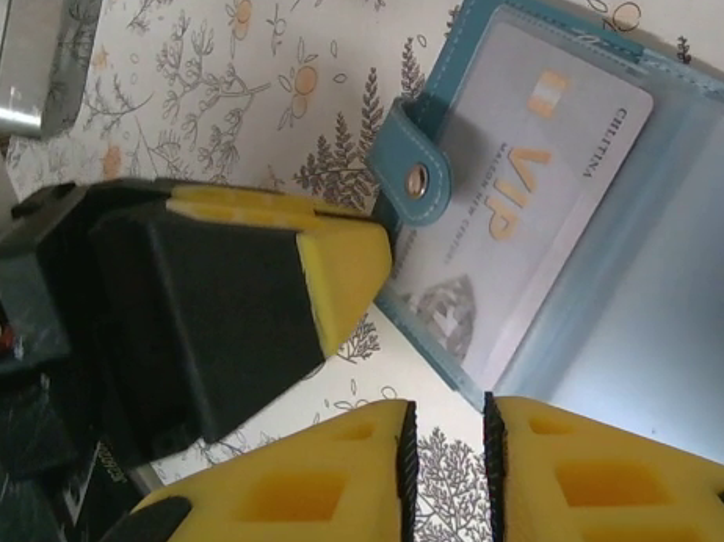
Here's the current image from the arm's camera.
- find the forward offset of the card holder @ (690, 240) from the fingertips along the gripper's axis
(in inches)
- The card holder @ (690, 240) is 1.7 inches ahead.
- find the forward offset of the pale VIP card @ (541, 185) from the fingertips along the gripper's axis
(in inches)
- The pale VIP card @ (541, 185) is 2.8 inches ahead.
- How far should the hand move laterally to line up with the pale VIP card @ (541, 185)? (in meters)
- About 0.024 meters to the right.
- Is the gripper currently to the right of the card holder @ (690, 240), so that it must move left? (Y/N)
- N
